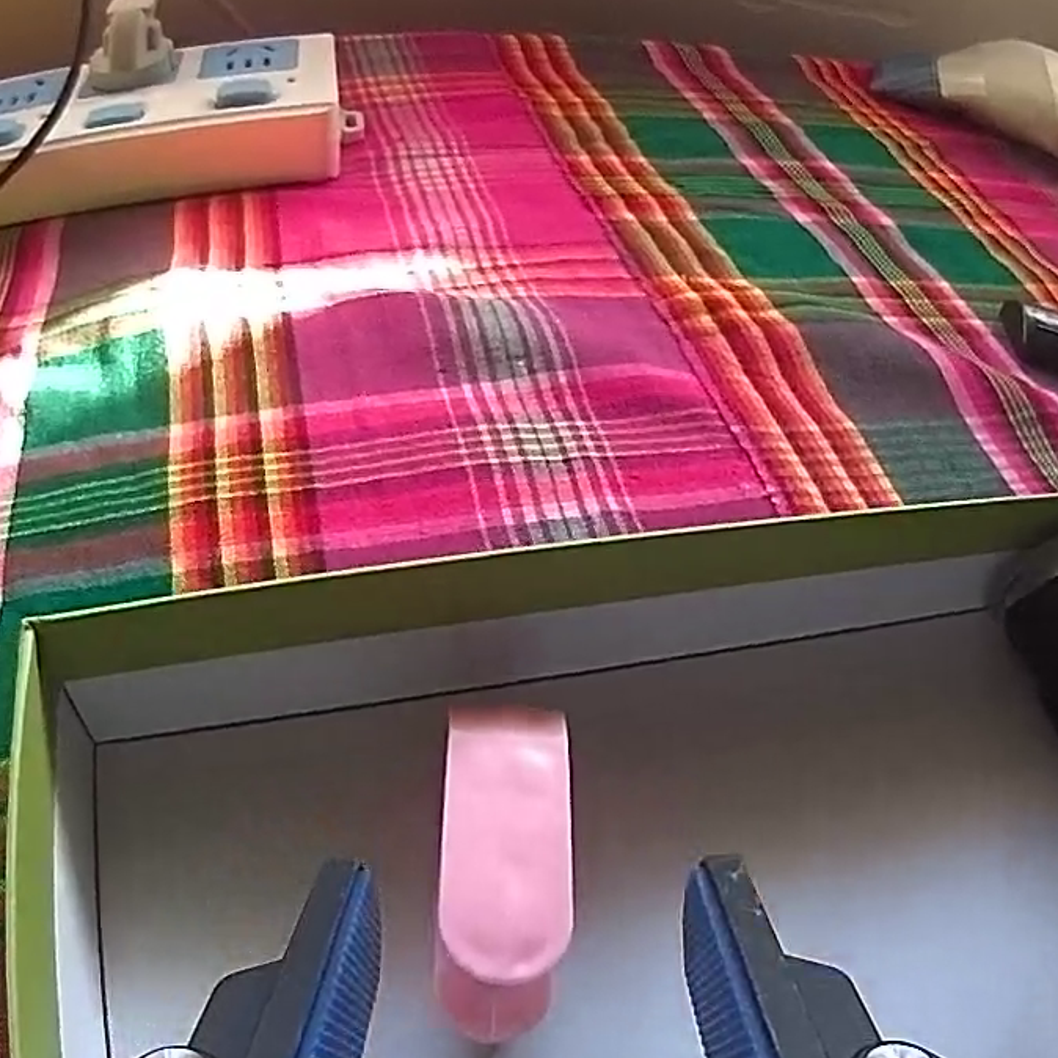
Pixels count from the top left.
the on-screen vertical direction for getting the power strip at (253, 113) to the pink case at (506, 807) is down
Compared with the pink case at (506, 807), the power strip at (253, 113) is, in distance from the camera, farther.
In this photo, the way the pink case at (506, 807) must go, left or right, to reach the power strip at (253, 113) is left.
